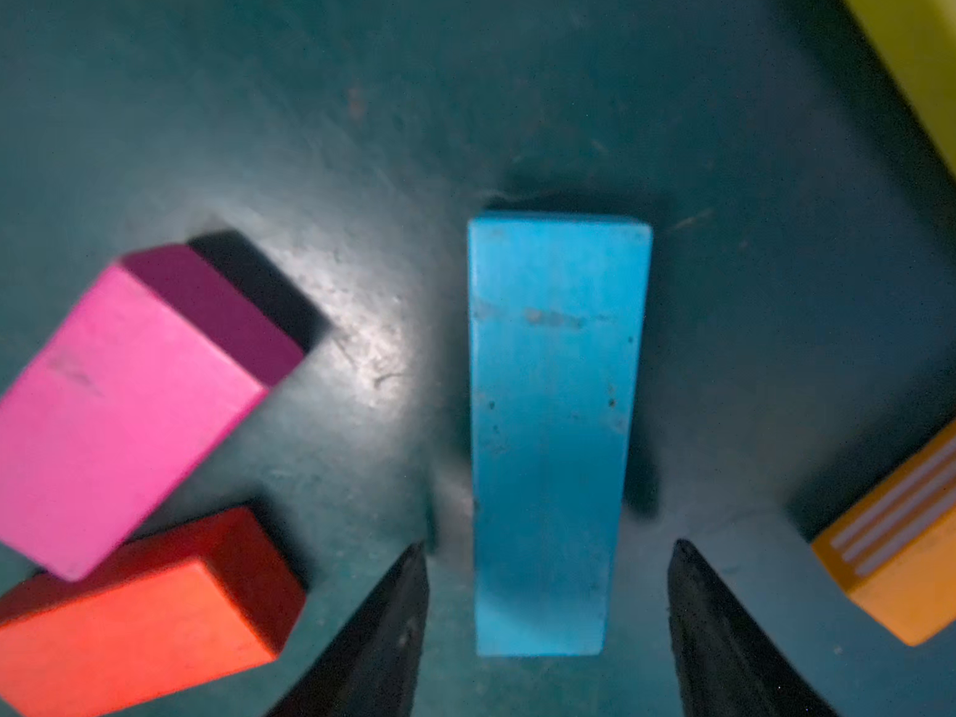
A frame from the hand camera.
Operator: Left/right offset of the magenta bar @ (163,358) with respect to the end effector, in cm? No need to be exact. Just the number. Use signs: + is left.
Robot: +6
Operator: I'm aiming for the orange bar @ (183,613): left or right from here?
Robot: left
